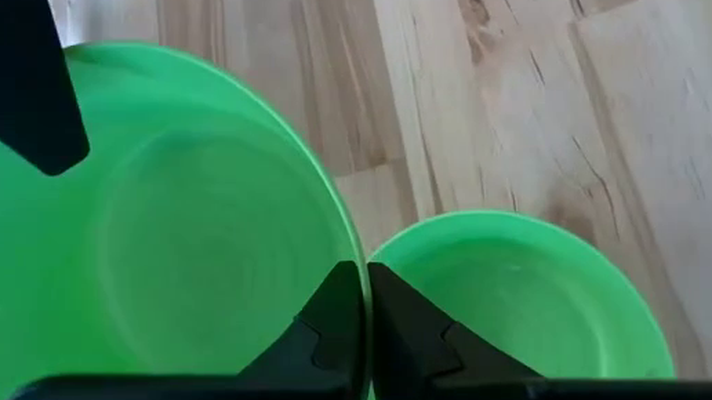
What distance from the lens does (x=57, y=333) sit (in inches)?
5.01

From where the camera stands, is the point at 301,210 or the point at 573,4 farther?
the point at 573,4

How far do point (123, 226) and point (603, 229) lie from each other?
0.577 feet

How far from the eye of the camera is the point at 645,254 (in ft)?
0.575

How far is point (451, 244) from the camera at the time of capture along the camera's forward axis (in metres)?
0.183

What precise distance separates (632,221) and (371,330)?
138 mm

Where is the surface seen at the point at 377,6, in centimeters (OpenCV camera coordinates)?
(1.1, -10.1, 23.8)

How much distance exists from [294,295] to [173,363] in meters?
0.047

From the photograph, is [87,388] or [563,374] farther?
[563,374]

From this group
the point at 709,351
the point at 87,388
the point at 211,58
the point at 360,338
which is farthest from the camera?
the point at 211,58

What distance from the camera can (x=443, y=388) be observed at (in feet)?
0.186

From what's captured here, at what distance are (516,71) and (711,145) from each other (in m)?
0.077

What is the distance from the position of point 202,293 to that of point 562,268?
0.431 ft

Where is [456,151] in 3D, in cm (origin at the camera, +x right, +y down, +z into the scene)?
(4.5, -2.2, 21.0)

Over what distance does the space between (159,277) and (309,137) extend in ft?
0.420

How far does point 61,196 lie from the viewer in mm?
127

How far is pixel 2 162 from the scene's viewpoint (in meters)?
0.117

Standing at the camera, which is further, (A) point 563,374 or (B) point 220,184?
(A) point 563,374

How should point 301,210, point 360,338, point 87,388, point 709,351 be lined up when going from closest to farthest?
point 87,388, point 360,338, point 301,210, point 709,351

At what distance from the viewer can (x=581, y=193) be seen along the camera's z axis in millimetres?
187

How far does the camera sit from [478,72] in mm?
211

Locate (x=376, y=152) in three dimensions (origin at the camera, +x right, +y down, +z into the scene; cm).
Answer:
(0.9, -2.4, 22.5)

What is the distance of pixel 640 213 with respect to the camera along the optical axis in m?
0.178
